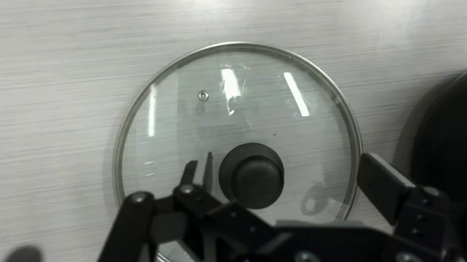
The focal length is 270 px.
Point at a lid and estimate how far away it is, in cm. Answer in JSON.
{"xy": [240, 101], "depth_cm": 26.7}
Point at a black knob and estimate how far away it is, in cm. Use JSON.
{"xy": [252, 166], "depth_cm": 20.9}
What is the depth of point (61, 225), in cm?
25.7
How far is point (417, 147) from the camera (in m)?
0.29
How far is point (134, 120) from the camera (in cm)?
25.5
